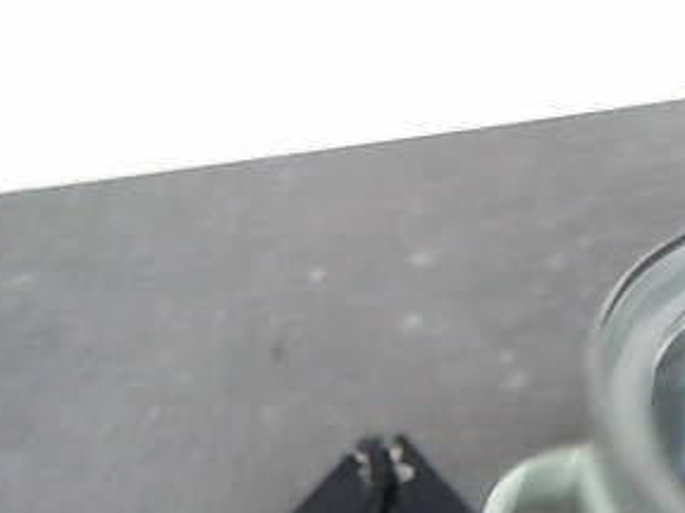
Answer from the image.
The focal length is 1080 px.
Estimate how far the spot at pixel column 547, row 473 lies from the spot at pixel column 454, row 411 in the physical scene.
1. 21.6 centimeters 2. 5.2 centimeters 3. 2.6 centimeters 4. 10.6 centimeters
Answer:
1. 21.6 centimeters
how much farther is the spot at pixel column 504, row 91 compared to the spot at pixel column 454, row 411
1. 29.1 centimeters 2. 16.7 centimeters
Answer:
1. 29.1 centimeters
please estimate depth for the spot at pixel column 328, row 194
1. 147.5 centimeters 2. 72.3 centimeters
Answer:
2. 72.3 centimeters
